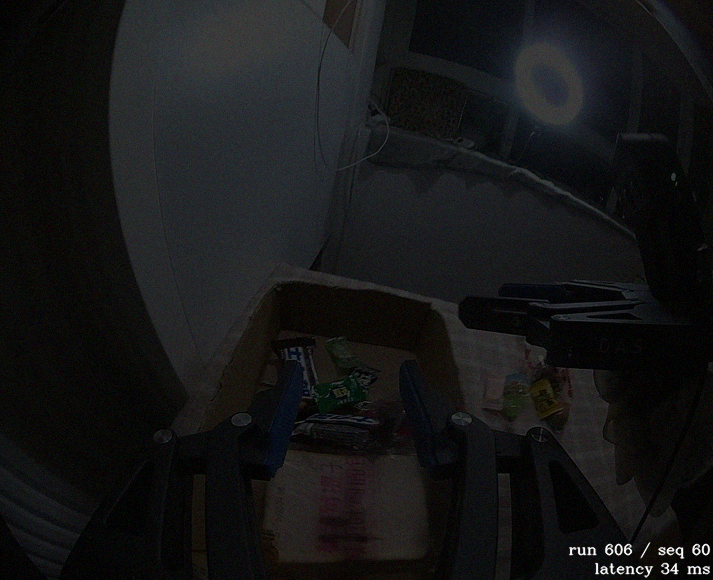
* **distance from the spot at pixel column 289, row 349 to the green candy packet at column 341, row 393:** 2.4 inches
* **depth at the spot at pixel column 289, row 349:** 9.4 inches
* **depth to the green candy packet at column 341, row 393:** 8.5 inches
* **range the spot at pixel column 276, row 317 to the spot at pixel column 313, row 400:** 4.0 inches
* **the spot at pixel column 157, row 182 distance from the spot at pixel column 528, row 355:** 15.8 inches
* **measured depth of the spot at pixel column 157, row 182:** 5.0 inches
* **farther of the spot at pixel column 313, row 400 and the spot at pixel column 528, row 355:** the spot at pixel column 528, row 355
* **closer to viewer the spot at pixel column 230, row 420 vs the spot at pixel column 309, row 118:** the spot at pixel column 230, row 420
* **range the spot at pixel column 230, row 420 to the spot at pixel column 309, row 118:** 17.1 inches
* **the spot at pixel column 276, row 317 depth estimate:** 10.8 inches
